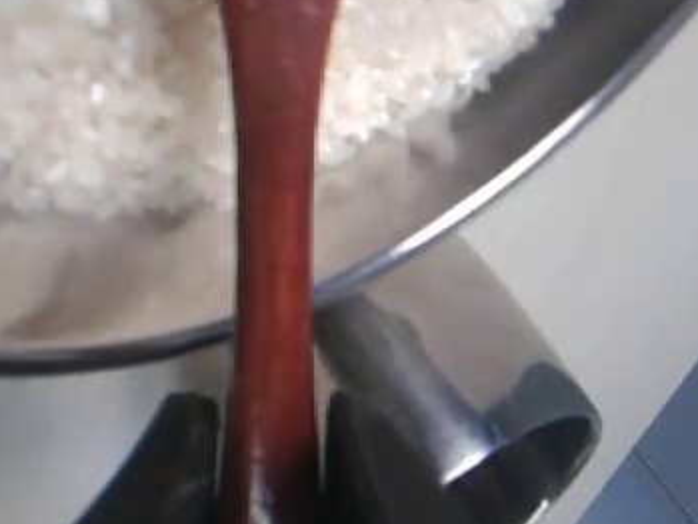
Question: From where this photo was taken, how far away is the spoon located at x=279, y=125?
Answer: 9.6 cm.

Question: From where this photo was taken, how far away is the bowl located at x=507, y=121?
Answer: 13.2 cm.

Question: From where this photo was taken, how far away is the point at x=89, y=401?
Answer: 23.4 cm.

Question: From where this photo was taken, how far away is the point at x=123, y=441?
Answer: 25.7 cm.

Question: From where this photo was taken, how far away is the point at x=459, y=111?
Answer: 13.4 cm.

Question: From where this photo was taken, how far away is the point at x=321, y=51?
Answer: 9.6 cm.

